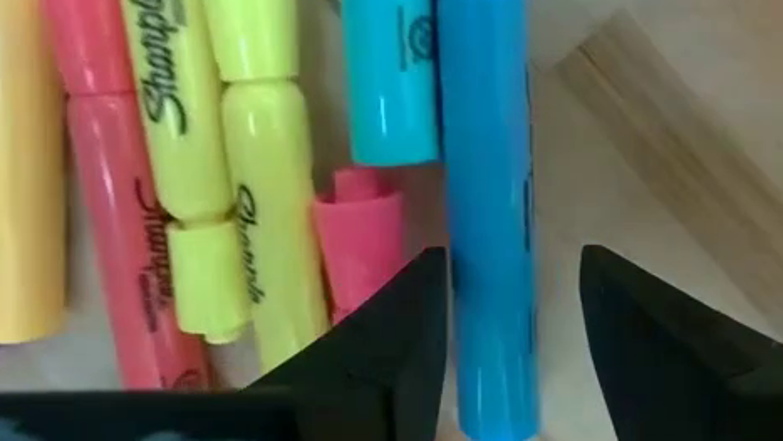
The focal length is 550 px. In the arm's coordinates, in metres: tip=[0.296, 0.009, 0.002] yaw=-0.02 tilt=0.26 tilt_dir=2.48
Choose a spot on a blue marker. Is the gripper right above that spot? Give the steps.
Blue marker: at (485, 203)
Going straight down, the gripper lands at: (526, 279)
Error right in the image ≈ -0.008 m
Error up in the image ≈ 0.016 m
Image right, in the arm's axes = (cos(yaw), sin(yaw)) = (cos(-0.02), sin(-0.02)) = (1.000, -0.020)
Image up, in the arm's axes = (-sin(yaw), cos(yaw)) = (0.020, 1.000)
Move = error right × image right + error up × image up = -0.008 × (1.000, -0.020) + 0.016 × (0.020, 1.000) = (-0.008, 0.016) m
New position = tip + move = (0.296, 0.009) + (-0.008, 0.016) = (0.288, 0.025) m
Length of the move = √((-0.008)² + 0.016²) = 0.018 m
Lined up (within 0.02 m)? 0.018 < 0.02, so yes
